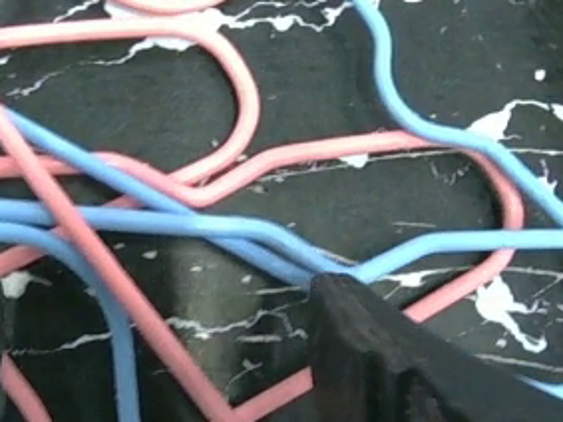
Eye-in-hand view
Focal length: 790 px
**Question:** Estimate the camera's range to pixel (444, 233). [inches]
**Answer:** It's roughly 7.2 inches from the lens.

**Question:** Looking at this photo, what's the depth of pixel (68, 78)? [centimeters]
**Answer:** About 17.1 centimeters from the camera.

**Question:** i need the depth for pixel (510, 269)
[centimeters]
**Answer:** Close to 18.8 centimeters.

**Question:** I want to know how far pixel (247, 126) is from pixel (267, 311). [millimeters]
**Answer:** Roughly 41 millimeters in a straight line.

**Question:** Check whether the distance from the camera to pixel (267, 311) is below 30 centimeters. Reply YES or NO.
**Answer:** YES

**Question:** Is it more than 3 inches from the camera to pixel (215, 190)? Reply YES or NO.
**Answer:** YES

